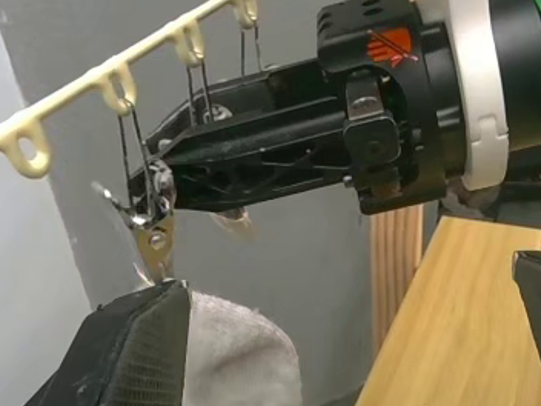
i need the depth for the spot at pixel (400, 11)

17.5 centimetres

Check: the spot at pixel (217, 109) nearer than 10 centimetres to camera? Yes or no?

No

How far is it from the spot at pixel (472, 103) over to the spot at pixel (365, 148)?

3.4 centimetres

